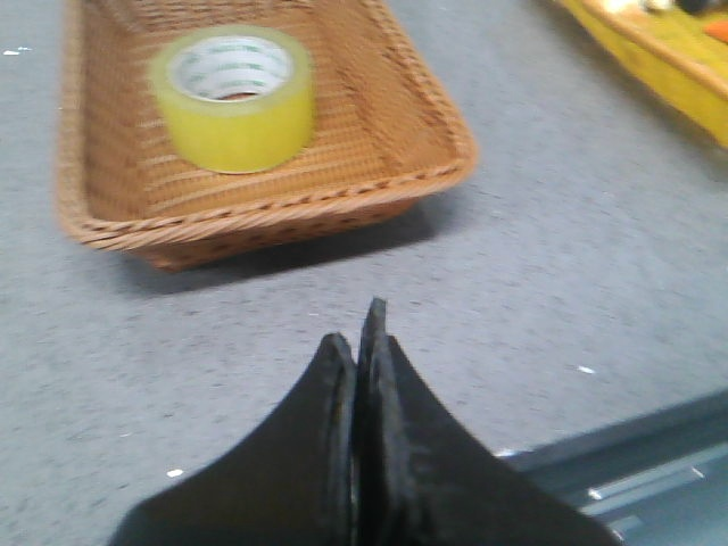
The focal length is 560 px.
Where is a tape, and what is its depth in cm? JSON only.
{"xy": [231, 84], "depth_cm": 44.1}
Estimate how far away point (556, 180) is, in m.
0.418
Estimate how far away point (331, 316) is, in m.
0.337
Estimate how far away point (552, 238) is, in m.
0.381
